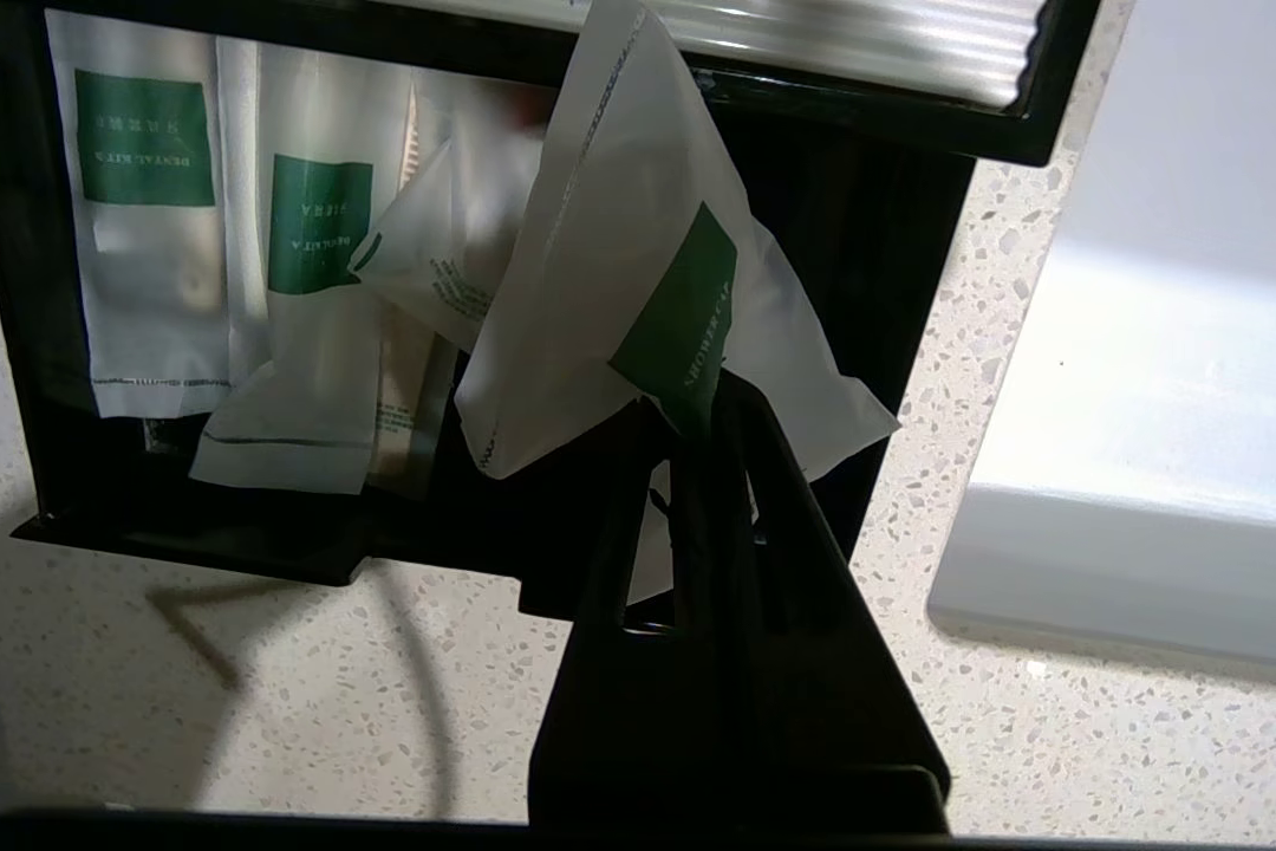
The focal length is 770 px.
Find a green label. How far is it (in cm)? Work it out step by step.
Position in the image: (141, 134)
Edge pixels: (145, 79), (145, 205)
Size in the image = 205 − 79 = 126 px
True size ≈ 2.8 cm
Distance from the camera = focal length × true size ÷ size in the image = 770 × 2.8 ÷ 126 = 17.1 cm
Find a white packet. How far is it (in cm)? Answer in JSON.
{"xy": [135, 69], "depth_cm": 17.1}
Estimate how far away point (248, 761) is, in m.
0.287
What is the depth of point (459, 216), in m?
0.175
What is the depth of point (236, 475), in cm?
19.7
